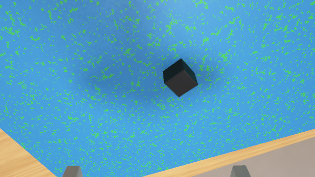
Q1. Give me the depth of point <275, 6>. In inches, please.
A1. 7.7 in.

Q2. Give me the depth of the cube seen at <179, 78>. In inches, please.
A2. 8.2 in.

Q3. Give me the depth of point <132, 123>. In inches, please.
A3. 10.6 in.

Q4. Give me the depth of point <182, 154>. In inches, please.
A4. 12.0 in.

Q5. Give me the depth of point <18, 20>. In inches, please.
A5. 7.6 in.

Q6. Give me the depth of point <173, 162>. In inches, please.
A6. 12.3 in.

